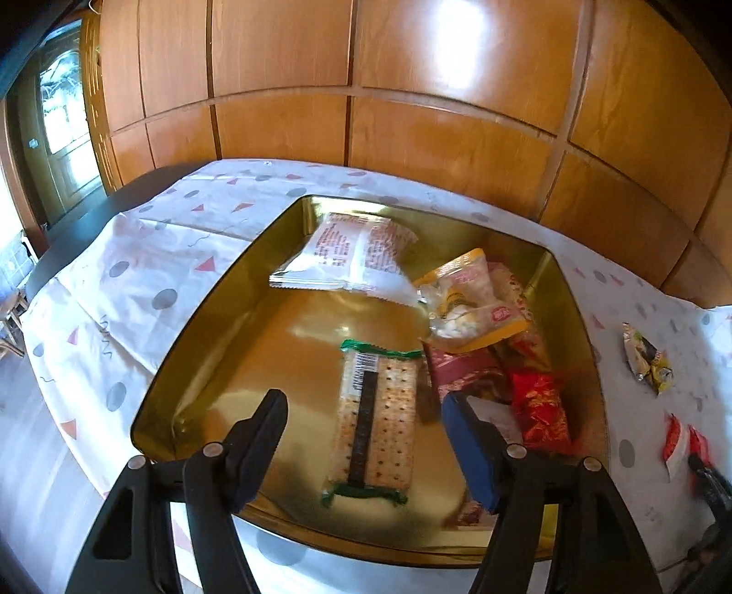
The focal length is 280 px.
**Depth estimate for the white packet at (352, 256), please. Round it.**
0.19 meters.

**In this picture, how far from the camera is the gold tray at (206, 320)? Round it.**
0.17 meters.

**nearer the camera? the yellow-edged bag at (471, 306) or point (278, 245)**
The yellow-edged bag at (471, 306).

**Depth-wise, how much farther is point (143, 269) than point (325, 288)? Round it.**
It's 0.05 meters deeper.

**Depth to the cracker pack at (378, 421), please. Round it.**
Its depth is about 0.15 meters.

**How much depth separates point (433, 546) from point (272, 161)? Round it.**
0.37 meters farther.

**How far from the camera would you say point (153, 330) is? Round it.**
0.21 meters or so.

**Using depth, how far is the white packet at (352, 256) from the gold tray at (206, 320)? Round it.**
0.11 meters

